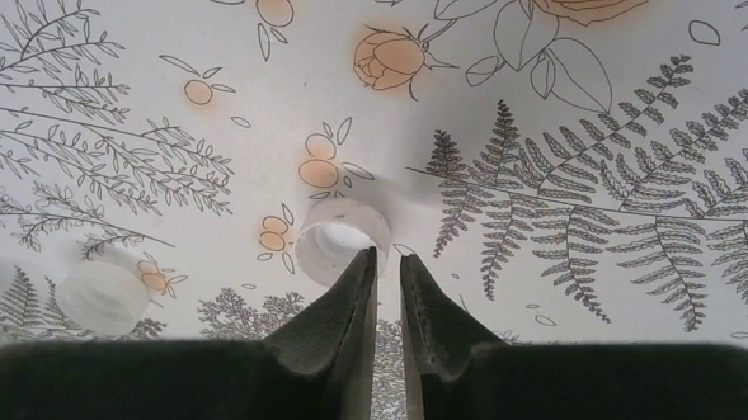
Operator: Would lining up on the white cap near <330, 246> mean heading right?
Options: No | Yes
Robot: No
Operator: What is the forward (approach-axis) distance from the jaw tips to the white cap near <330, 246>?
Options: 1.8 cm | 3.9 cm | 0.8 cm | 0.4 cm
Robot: 1.8 cm
